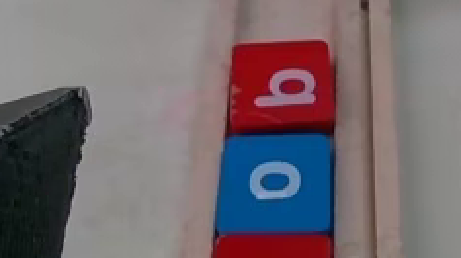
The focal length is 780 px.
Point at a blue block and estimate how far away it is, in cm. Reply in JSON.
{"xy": [276, 176], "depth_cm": 21.0}
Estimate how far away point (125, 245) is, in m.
0.205
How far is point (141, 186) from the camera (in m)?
0.216
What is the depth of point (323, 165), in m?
0.211
